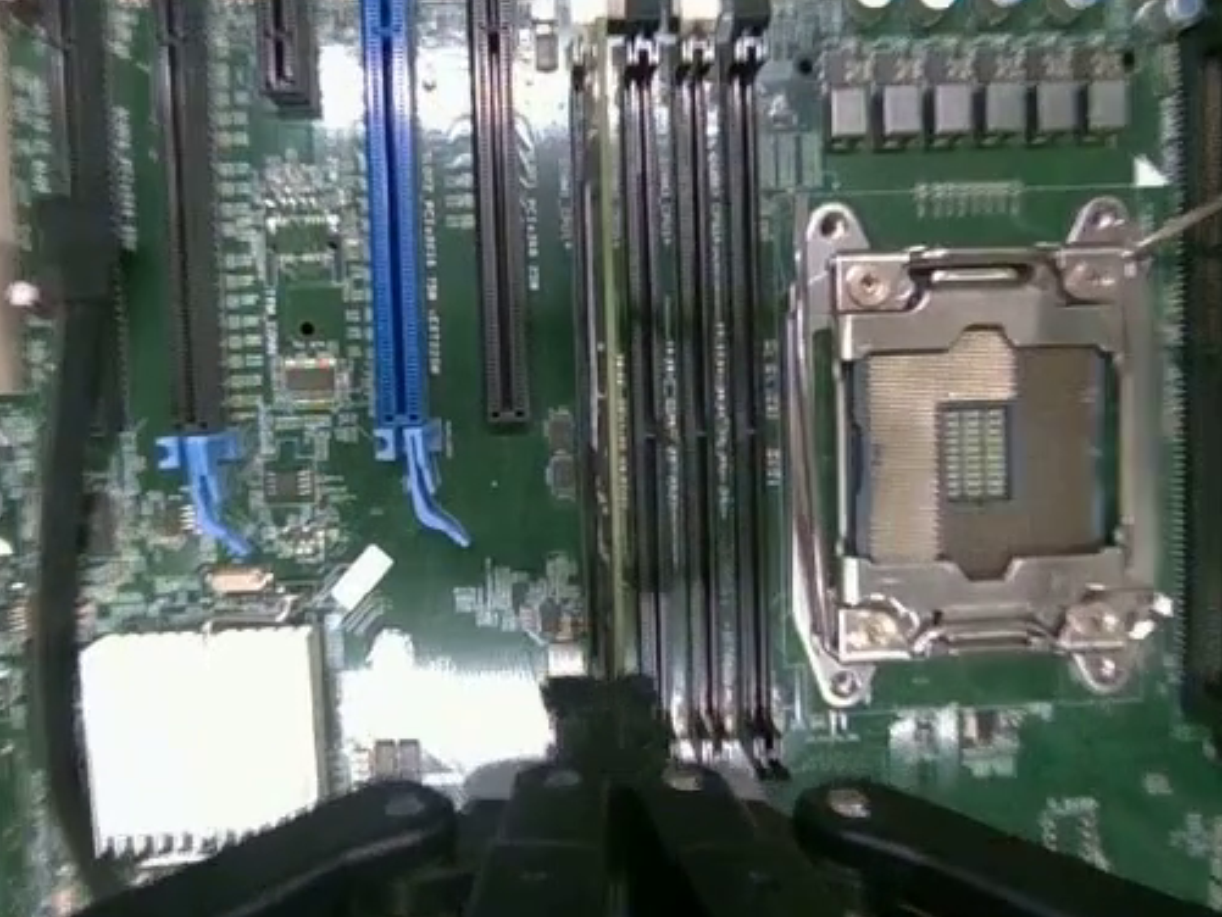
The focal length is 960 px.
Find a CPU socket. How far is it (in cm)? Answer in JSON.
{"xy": [974, 386], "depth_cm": 19.5}
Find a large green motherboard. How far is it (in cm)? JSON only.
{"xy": [869, 103], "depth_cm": 19.3}
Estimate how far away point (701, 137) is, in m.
0.192
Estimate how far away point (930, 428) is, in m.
0.195
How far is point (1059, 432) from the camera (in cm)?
19.6
